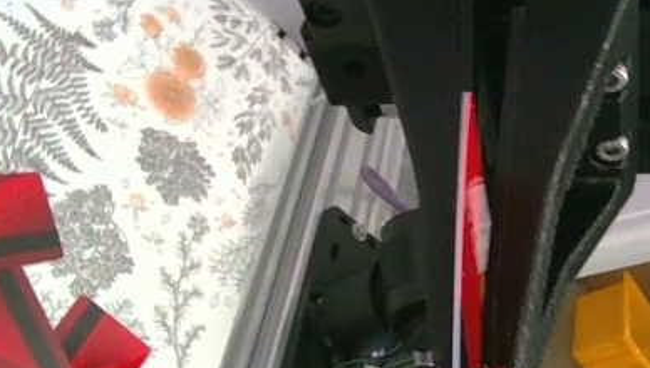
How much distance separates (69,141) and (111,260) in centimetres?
7.9

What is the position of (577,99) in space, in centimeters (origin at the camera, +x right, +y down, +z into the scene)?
(4.4, -1.5, 12.1)

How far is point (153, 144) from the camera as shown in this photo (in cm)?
52.6

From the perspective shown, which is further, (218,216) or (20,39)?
(218,216)

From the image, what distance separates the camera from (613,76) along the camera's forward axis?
0.14 meters

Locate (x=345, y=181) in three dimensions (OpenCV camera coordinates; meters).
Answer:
(0.021, -0.003, 0.665)

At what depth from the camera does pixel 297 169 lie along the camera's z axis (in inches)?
24.67

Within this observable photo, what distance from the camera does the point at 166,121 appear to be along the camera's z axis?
1.781 feet

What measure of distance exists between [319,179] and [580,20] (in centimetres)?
51.6

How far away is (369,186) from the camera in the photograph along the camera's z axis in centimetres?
68.6

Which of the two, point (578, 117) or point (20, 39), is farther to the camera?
point (20, 39)

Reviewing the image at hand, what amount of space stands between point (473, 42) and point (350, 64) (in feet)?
0.14

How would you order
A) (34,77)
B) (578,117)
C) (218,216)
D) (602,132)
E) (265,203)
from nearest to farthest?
1. (578,117)
2. (602,132)
3. (34,77)
4. (218,216)
5. (265,203)

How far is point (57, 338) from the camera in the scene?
0.43 metres

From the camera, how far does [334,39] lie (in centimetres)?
16.5

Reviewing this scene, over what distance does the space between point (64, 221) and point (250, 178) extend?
0.16 metres

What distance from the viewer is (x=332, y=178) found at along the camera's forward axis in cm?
65.3

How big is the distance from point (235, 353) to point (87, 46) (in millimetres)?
230

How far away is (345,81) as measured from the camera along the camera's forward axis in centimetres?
17.6

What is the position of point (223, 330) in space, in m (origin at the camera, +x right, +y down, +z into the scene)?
(-0.065, 0.097, 0.507)

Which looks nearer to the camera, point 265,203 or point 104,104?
point 104,104

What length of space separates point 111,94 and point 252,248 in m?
0.15

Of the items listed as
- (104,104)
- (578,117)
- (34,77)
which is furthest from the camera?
(104,104)
